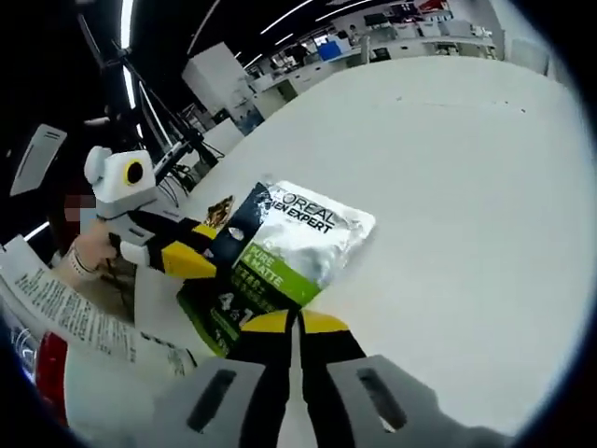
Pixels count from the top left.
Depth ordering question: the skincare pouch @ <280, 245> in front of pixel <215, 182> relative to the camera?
Yes.
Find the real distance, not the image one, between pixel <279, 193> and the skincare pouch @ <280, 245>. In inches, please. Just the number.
1.8
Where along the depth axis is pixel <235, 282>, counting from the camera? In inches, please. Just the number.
5.7
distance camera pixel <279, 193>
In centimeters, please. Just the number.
16.4
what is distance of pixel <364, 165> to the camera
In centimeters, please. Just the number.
18.6
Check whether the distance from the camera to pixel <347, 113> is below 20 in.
Yes.
